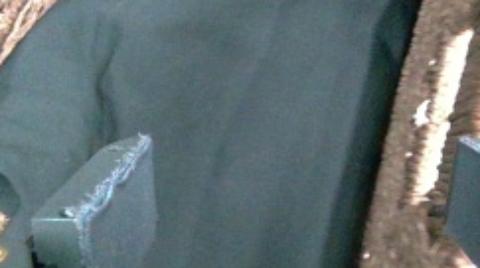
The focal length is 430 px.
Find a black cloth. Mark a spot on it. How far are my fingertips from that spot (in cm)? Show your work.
Where the fingertips would meet: pixel (301, 162), depth ≈ 11.4 cm
Black cloth: pixel (220, 46), depth ≈ 20.9 cm
Forward = object depth - fingertip depth = 20.9 - 11.4 = 9.5 cm
Right of the fingertips ≈ -3.1 cm
Down from the fingertips ≈ -5.0 cm
Distance = √(forward² + right² + down²) = √(9.5² + (-3.1)² + (-5.0)²) = 11.2 cm
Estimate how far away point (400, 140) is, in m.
0.208
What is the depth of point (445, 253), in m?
0.125
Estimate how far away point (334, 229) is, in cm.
20.8
